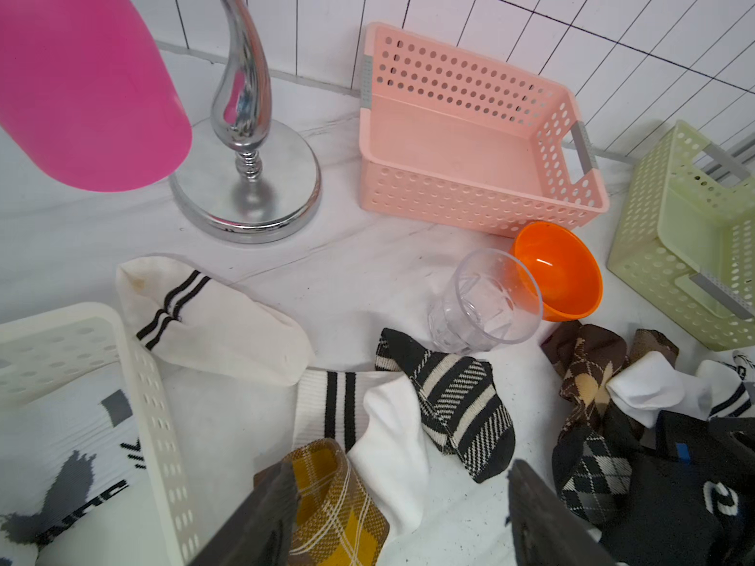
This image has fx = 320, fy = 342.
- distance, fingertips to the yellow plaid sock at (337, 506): 13.4 cm.
